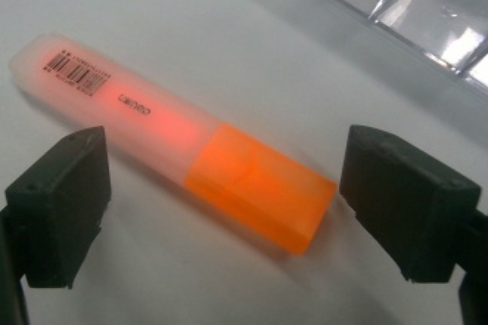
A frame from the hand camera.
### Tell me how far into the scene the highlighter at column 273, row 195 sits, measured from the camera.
Around 91 mm.

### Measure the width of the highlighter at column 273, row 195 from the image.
Probably around 26 mm.

